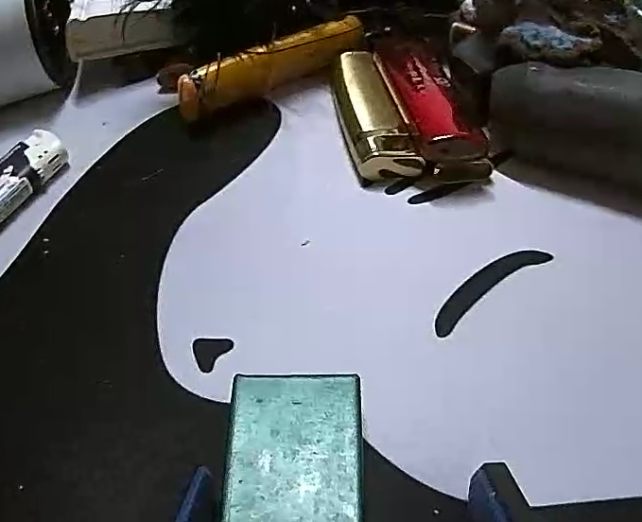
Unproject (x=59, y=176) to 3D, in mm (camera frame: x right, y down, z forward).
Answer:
(-97, -33, 201)

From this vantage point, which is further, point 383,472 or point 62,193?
point 62,193

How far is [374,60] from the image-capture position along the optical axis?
0.724 ft

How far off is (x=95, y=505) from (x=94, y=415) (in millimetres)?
24

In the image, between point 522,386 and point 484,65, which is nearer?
point 522,386

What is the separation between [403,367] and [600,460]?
53mm

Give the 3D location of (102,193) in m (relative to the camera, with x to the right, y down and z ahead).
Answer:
(-0.075, -0.024, 0.191)

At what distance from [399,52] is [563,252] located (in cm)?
10.2

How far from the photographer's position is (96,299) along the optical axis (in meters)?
0.158

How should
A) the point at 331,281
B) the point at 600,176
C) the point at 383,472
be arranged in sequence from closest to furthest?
the point at 383,472 → the point at 331,281 → the point at 600,176

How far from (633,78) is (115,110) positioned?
198mm

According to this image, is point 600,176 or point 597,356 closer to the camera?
point 597,356

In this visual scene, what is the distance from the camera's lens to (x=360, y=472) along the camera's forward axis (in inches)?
4.34

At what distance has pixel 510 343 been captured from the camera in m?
0.143

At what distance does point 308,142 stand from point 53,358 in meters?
0.113

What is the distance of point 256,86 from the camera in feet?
0.707

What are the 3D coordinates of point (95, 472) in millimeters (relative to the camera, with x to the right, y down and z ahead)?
(-53, 47, 121)

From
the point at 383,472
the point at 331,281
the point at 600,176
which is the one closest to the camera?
the point at 383,472

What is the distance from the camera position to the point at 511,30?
18.4 cm

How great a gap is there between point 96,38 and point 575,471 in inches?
9.37

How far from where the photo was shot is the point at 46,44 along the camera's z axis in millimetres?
219

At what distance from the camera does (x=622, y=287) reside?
155 millimetres

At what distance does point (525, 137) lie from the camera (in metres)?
0.174
